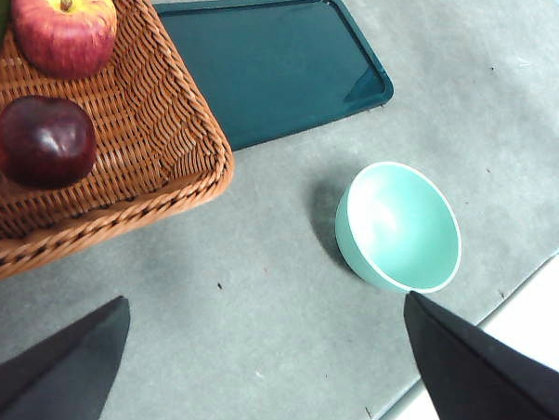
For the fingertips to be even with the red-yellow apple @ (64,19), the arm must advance 20.4 cm.
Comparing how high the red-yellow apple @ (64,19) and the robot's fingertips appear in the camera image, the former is higher.
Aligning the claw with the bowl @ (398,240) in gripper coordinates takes 13.1 cm to the right and 11.4 cm down.
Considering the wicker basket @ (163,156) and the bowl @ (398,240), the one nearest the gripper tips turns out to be the wicker basket.
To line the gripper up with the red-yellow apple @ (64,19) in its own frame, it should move 13.8 cm to the left and 8.7 cm up.
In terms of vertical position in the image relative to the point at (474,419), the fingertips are further up.
